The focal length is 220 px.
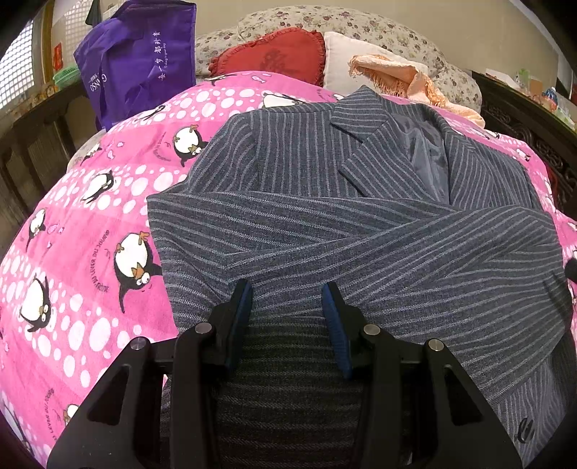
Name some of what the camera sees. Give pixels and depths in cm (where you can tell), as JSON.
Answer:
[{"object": "red cushion", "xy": [285, 54], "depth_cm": 54.6}, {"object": "grey pinstriped suit jacket", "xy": [325, 202], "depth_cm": 13.0}, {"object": "orange cloth", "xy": [397, 79], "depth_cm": 48.3}, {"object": "purple bag", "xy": [141, 61]}, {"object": "pink penguin blanket", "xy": [90, 253]}]

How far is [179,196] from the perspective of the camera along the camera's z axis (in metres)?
0.131

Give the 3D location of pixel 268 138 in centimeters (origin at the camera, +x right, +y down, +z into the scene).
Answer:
(-1.3, -7.5, 16.0)

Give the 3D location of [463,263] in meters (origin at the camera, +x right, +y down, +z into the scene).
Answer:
(0.124, 0.019, 0.117)

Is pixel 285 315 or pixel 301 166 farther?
pixel 301 166

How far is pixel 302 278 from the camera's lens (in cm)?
11.5

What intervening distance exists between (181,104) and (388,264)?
0.286 meters

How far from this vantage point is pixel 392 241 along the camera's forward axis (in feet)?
0.407

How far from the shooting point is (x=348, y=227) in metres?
0.127

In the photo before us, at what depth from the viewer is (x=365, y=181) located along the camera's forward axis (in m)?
0.165

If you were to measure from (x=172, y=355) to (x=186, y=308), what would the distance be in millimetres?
37

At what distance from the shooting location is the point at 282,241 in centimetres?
12.3

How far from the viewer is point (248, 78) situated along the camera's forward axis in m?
0.238

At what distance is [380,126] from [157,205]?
0.198m

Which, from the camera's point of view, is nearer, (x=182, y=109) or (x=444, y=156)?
(x=444, y=156)

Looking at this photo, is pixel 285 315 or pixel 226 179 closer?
pixel 285 315

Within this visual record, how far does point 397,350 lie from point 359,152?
0.514ft

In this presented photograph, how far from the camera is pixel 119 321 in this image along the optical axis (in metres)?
0.101
